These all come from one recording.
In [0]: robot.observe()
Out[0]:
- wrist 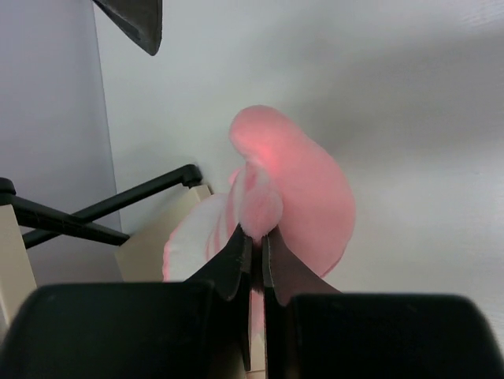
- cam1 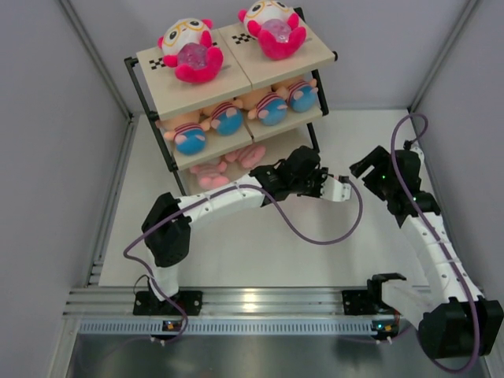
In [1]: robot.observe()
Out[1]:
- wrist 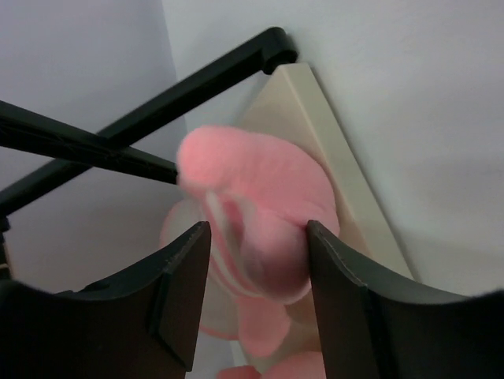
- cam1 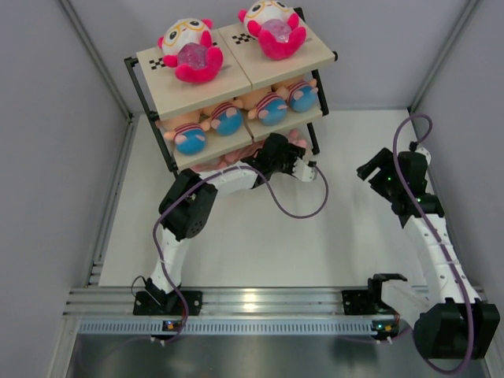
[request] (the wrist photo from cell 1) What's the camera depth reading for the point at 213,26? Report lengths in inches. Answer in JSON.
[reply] {"estimate_in": 11.5}
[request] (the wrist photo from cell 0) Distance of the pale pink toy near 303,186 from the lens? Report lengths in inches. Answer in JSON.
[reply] {"estimate_in": 6.1}
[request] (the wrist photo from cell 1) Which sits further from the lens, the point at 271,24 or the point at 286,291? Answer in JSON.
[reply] {"estimate": "point at 271,24"}
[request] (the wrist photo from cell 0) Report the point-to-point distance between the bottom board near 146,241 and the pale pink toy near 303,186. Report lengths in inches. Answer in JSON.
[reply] {"estimate_in": 14.3}
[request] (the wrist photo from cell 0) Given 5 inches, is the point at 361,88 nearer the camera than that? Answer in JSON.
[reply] {"estimate": false}
